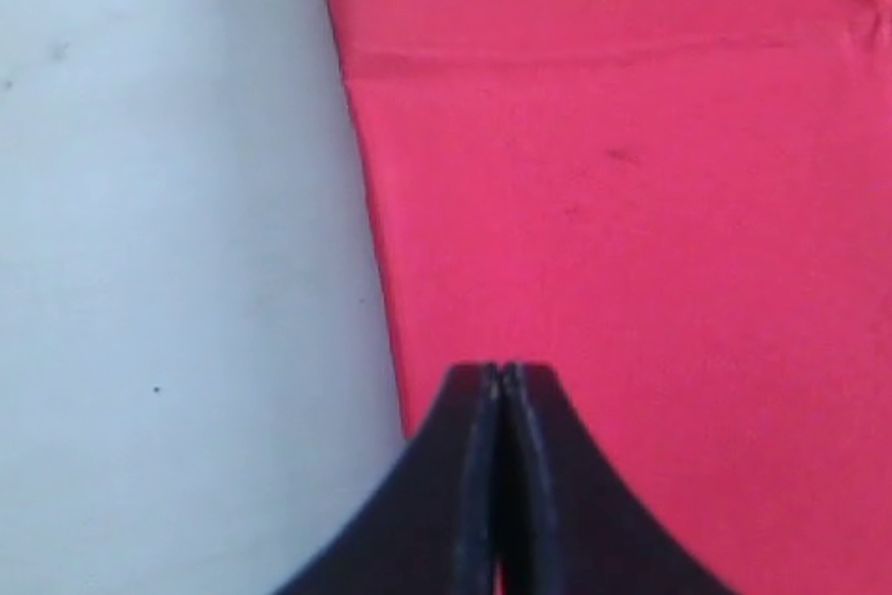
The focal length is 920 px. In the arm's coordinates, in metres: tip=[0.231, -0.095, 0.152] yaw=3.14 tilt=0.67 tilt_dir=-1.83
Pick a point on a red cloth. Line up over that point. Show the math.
Red cloth: pixel (725, 57)
Spot straight below the gripper: (394, 446)
Gap right in the picture ≈ 0.118 m
Gap up in the picture ≈ 0.138 m
Picture right, in the arm's axes = (cos(yaw), sin(yaw)) = (cos(3.14), sin(3.14)) = (-1.000, 0.002)
Picture up, in the arm's axes = (-sin(yaw), cos(yaw)) = (-0.002, -1.000)
Move = gap right * picture right + gap up * picture up = 0.118 * (-1.000, 0.002) + 0.138 * (-0.002, -1.000) = (-0.118, -0.138) m
Target = tip + move = (0.231, -0.095) + (-0.118, -0.138) = (0.113, -0.233) m
Length of the move = sqrt((-0.118)^2 + (-0.138)^2) = 0.182 m
Lined up before the move (within 0.02 m)? 0.182 >= 0.02, so no
